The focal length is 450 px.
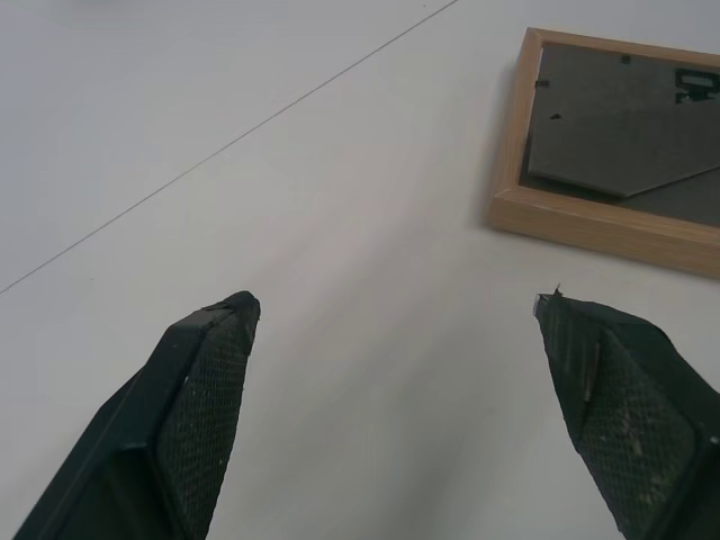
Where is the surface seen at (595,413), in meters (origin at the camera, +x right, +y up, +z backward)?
(0.041, -0.025, -0.076)

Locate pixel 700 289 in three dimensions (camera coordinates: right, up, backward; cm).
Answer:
(14.4, -0.8, -18.5)

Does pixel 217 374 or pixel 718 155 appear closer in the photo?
pixel 217 374

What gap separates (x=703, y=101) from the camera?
0.668ft

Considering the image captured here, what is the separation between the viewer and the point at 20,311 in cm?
19.1

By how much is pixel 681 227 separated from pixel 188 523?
0.193 metres

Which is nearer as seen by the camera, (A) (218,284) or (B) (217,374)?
(B) (217,374)

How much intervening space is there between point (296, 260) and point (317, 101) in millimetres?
105

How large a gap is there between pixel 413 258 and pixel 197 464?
0.459 ft

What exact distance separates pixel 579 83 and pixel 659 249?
0.297 ft

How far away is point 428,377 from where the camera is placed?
164 mm

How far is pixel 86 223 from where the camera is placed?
21.2 cm

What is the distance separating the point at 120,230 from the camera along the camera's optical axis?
8.26 inches

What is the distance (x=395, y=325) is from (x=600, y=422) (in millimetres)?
107

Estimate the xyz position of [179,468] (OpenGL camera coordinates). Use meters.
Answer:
(-0.026, -0.028, -0.063)

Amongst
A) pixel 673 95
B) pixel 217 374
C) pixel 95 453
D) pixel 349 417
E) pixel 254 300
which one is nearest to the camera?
pixel 95 453

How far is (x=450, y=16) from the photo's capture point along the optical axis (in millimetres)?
282

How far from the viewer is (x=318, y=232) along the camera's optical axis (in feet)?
0.667

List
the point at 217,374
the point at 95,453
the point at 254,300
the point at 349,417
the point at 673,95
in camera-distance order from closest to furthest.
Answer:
the point at 95,453
the point at 217,374
the point at 254,300
the point at 349,417
the point at 673,95

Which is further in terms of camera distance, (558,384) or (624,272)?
(624,272)

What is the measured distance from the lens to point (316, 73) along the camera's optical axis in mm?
260

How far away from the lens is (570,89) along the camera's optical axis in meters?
0.211
